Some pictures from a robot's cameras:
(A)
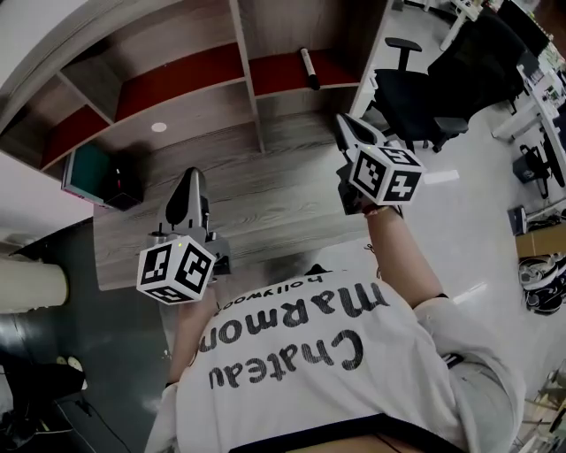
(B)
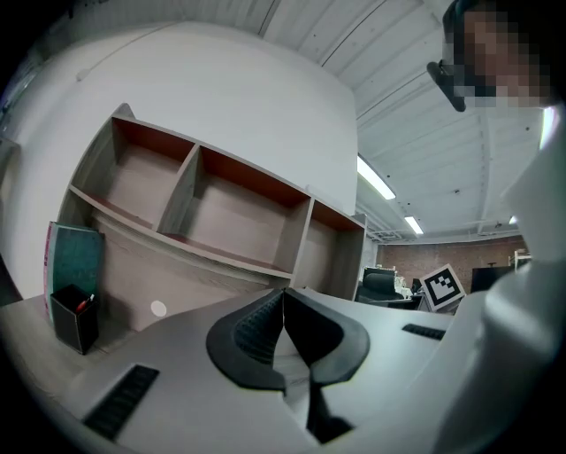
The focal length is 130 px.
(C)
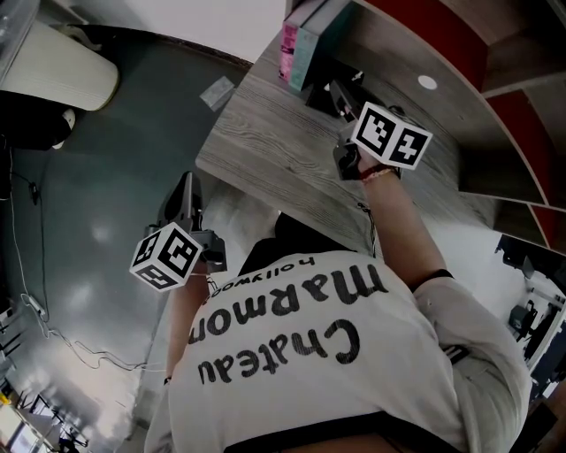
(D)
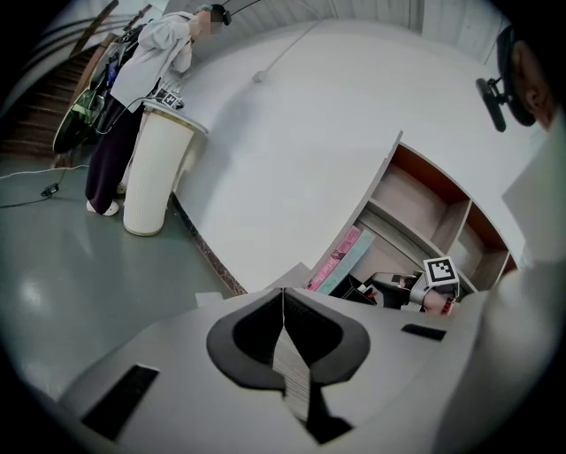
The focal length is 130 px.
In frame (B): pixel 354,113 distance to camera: 2.7 feet
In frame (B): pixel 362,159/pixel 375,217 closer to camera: Pixel 362,159
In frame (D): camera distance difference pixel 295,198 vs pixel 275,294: 1.6 feet
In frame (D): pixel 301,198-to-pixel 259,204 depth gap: 0.3 feet
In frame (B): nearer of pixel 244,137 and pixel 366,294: Pixel 244,137
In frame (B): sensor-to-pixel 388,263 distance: 13.5 feet
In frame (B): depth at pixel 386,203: 8.2 feet
